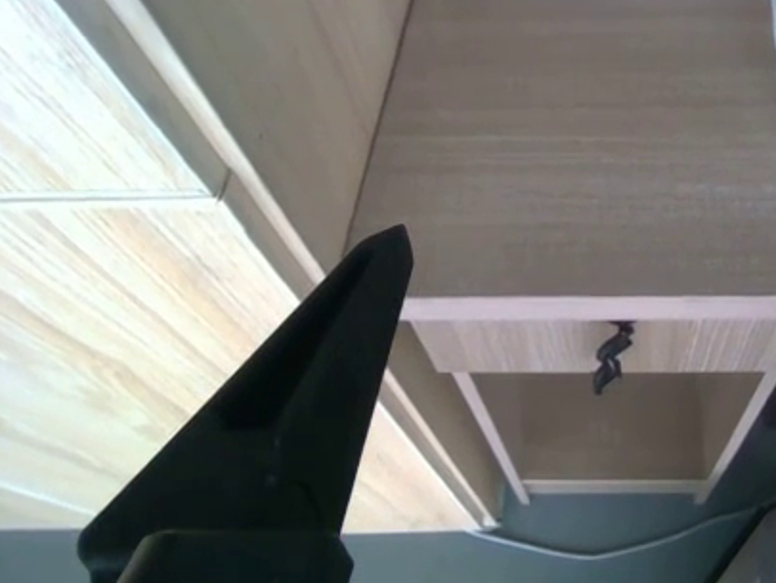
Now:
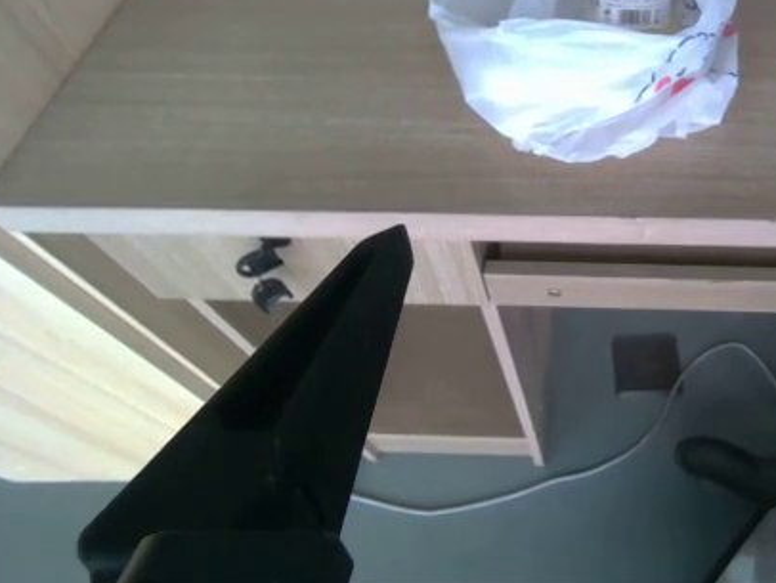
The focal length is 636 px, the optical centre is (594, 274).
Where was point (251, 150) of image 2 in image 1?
[612, 224]
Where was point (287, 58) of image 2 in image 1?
[604, 116]
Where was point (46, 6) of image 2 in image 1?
[362, 69]
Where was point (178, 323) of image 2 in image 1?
[428, 392]
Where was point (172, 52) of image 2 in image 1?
[476, 111]
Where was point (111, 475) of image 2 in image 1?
hidden
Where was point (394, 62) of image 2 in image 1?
[722, 119]
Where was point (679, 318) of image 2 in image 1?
out of view
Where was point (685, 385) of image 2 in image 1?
out of view
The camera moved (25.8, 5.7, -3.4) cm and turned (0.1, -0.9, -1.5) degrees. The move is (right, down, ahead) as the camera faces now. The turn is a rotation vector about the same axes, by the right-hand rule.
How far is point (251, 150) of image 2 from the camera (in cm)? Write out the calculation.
Same point in image 1: (612, 224)
Lens distortion: small
Corrected for the turn = (612, 224) rotated by (-0.1, 0.9, 1.5) degrees = (623, 226)
Disparity in x = 623 - 251 = 372 px
Pixels from centre = 623 - 594 = 29 px
Depth = (focal length · move right - pixels from centre · move ahead) / disparity = (636 · 25.8 - 29 · (-3.4)) / 372 = (16408.8 - (-98.6)) / 372 = 16507.4 / 372 = 44.4 cm
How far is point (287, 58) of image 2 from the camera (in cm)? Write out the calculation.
Same point in image 1: (604, 116)
Lens distortion: small
Corrected for the turn = (604, 116) rotated by (-0.1, 0.9, 1.5) degrees = (618, 118)
Disparity in x = 618 - 287 = 331 px
Pixels from centre = 618 - 594 = 24 px
Depth = (focal length · move right - pixels from centre · move ahead) / disparity = (636 · 25.8 - 24 · (-3.4)) / 331 = (16408.8 - (-81.6)) / 331 = 16490.4 / 331 = 49.8 cm
